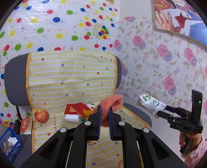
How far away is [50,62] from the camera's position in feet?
1.036

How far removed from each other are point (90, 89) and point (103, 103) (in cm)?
37.3

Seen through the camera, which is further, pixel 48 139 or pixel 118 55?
pixel 118 55

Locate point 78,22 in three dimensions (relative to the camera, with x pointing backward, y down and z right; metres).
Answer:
(-0.430, -0.496, -0.190)

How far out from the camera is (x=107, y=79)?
54.0 cm

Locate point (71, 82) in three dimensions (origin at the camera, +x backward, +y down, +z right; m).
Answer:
(-0.398, -0.029, -0.174)

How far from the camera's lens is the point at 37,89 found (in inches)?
11.50

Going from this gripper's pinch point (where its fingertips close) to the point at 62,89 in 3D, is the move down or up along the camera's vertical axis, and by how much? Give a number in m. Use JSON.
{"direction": "up", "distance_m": 0.028}

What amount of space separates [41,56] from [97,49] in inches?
19.50

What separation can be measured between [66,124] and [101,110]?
0.313 m

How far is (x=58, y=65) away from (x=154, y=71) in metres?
0.694

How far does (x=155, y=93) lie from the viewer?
0.597 m

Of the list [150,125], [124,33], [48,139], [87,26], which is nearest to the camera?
[48,139]

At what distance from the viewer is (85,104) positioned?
0.432m

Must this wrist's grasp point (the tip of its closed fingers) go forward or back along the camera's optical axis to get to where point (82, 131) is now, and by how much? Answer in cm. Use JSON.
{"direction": "back", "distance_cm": 6.8}

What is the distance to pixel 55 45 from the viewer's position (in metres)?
0.403

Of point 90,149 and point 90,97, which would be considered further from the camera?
point 90,97

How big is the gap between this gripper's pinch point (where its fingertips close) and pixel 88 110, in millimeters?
301

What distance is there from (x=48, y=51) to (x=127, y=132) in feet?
1.515

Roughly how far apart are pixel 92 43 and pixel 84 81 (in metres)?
0.377

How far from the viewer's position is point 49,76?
32.0 cm

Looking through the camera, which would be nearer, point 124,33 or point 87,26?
point 87,26

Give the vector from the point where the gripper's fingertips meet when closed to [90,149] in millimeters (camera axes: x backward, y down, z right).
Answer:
(-90, 188, -51)

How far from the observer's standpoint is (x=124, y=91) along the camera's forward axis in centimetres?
83.5

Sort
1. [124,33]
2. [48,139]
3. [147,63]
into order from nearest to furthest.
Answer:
[48,139]
[147,63]
[124,33]

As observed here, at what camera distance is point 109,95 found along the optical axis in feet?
1.928

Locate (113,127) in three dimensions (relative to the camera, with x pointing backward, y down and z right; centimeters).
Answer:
(-7.2, 4.0, 0.9)
